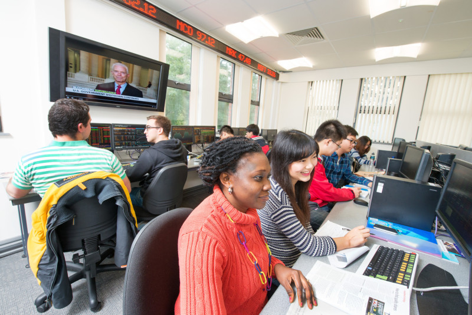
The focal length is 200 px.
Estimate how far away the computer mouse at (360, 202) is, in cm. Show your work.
Endpoints: (353, 199), (368, 204)
Actual size ~ 12.2 cm
Size in pixels = sqrt((368 - 353)**2 + (204 - 199)**2) = 16 px
Depth = focal length * actual size / size in pixels = 200 * 12.2 / 16 = 152.5 cm
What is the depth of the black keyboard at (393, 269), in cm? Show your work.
Endpoints: (367, 261), (414, 275)
Actual size ~ 20.2 cm
Size in pixels = sqrt((414 - 367)**2 + (275 - 261)**2) = 49 px
Depth = focal length * actual size / size in pixels = 200 * 20.2 / 49 = 82.4 cm
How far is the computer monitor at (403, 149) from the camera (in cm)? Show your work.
Endpoints: (409, 142), (396, 158)
Actual size ~ 30.1 cm
Size in pixels = sqrt((409 - 396)**2 + (158 - 142)**2) = 21 px
Depth = focal length * actual size / size in pixels = 200 * 30.1 / 21 = 286.7 cm
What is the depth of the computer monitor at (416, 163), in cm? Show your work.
Endpoints: (421, 148), (412, 179)
Actual size ~ 26.9 cm
Size in pixels = sqrt((421 - 412)**2 + (179 - 148)**2) = 32 px
Depth = focal length * actual size / size in pixels = 200 * 26.9 / 32 = 168.1 cm
